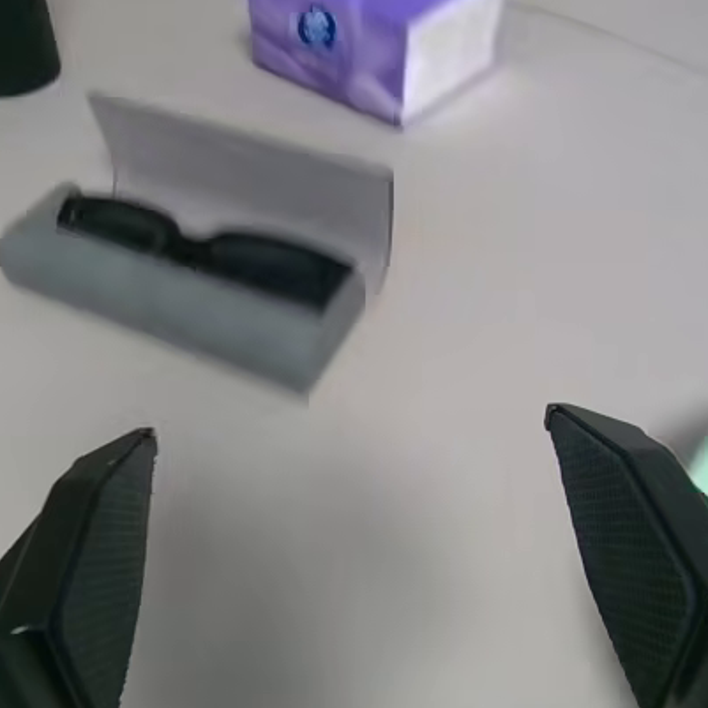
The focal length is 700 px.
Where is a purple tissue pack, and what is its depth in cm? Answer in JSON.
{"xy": [385, 50], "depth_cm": 35.6}
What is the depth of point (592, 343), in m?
0.29
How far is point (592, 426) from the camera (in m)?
0.11
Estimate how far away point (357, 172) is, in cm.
26.8
